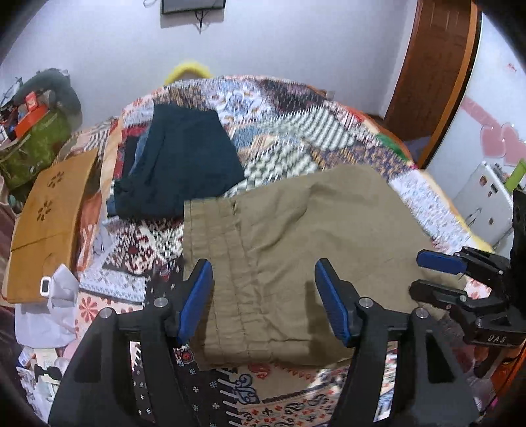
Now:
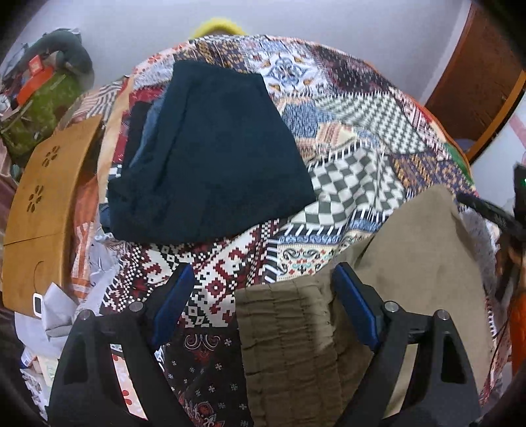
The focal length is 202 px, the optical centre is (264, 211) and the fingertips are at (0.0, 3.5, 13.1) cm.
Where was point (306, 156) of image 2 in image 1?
[243, 159]
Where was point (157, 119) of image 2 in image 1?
[145, 145]
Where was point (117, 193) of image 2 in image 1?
[120, 188]
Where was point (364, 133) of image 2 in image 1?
[285, 137]
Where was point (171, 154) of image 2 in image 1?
[156, 163]
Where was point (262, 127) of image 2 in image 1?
[215, 145]
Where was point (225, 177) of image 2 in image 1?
[190, 175]
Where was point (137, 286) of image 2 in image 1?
[131, 251]
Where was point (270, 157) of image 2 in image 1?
[219, 162]
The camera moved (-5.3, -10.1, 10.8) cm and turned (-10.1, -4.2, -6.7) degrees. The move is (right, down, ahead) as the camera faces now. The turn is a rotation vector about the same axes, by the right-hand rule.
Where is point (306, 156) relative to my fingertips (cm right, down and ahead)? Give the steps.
Same point in image 1: (243, 159)
Lens distortion: small
Without the rotation = (243, 159) rotated by (10.1, 4.2, 6.7) degrees = (266, 118)
Parallax in x = 266 - 306 = -40 px
Pixels from centre = 266 - 264 = 2 px
Depth = (focal length · move right - pixels from centre · move ahead) / parallax = (202 · (-5.3) - 2 · 10.8) / (-40) = (-1070.6 - 21.6) / (-40) = -1092.2 / (-40) = 27.3 cm
Right of the camera ≈ 6.0 cm
Down from the camera ≈ -7.8 cm
From the fingertips = (right, down, depth) - fingertips = (6.0, -7.8, 27.3) - (0.0, 3.5, 13.1) = (6.0, -11.3, 14.2) cm
Would the fingertips close on that exact spot? no
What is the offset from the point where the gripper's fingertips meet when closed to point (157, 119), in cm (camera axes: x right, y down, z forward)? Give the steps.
Same point in image 1: (145, 145)
Lens distortion: too large to triangulate
Estimated depth ≈ 24.2 cm
Right of the camera ≈ -15.4 cm
Down from the camera ≈ -13.4 cm
From the fingertips = (right, down, depth) - fingertips = (-15.4, -13.4, 24.2) - (0.0, 3.5, 13.1) = (-15.4, -16.9, 11.1) cm
Would the fingertips close on that exact spot? no
